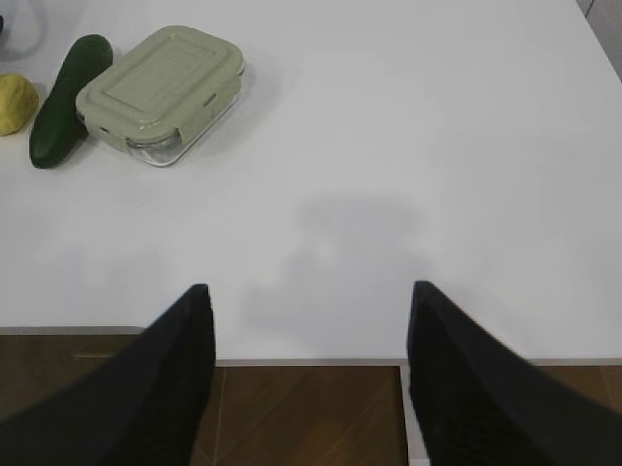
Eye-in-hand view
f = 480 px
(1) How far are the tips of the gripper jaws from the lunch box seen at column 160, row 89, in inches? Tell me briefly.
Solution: Something like 13.6 inches.
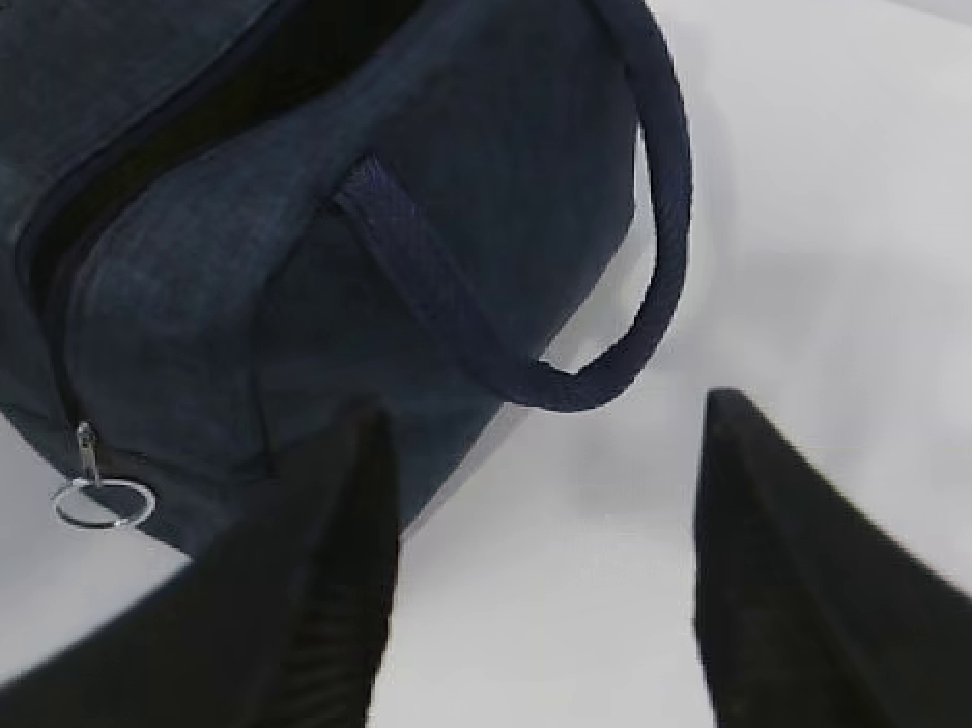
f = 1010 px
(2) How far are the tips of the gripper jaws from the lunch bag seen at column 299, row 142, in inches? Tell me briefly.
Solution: Something like 6.0 inches.
